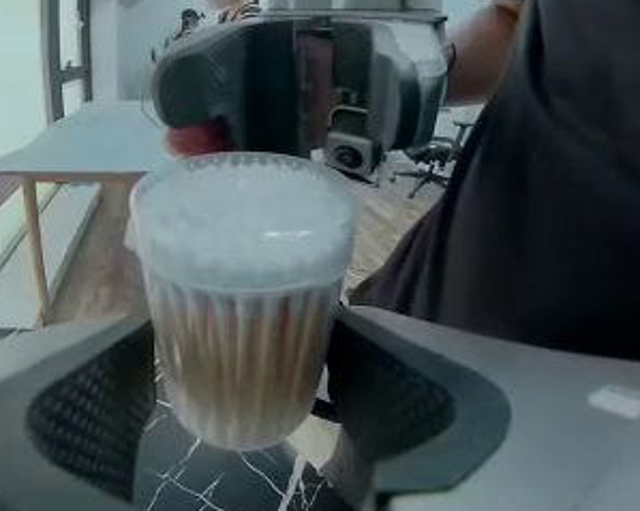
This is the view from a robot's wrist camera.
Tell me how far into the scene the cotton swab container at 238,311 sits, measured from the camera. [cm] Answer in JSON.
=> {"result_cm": 8.3}
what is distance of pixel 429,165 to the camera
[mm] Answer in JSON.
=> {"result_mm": 2942}
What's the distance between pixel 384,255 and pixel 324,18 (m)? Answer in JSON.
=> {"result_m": 1.944}
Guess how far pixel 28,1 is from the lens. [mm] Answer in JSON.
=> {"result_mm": 965}
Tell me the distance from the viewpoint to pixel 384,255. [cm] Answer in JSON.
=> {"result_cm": 204.6}
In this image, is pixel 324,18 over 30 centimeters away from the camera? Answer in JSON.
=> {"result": false}
